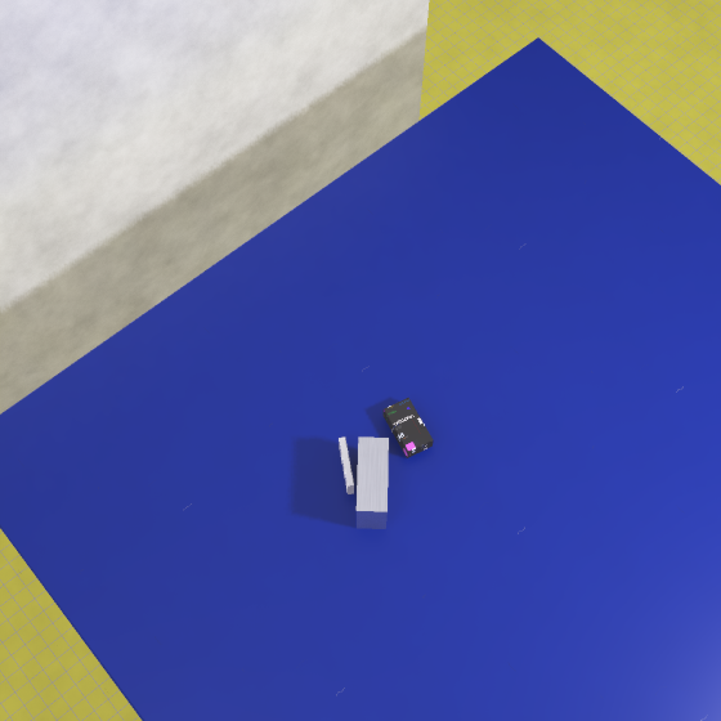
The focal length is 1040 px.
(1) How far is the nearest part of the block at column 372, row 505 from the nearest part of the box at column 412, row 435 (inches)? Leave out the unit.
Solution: 0.7
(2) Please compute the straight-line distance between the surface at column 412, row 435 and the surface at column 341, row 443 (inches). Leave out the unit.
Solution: 2.8
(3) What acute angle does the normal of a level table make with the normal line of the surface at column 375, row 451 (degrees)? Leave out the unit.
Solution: 0
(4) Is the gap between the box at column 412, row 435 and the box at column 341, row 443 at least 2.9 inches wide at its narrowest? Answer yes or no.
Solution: No
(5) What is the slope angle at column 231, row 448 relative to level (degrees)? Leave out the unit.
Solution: 0
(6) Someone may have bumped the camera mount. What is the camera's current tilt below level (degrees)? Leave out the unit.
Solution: 64
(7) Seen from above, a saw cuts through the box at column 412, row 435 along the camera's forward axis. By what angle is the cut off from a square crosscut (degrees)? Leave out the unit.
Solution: 63
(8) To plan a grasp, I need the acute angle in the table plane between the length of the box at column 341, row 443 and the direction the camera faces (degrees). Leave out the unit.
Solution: 11
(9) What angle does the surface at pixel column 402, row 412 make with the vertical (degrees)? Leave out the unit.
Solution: 90
